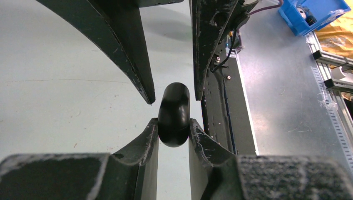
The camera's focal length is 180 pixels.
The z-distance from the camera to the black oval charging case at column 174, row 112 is 123 mm.
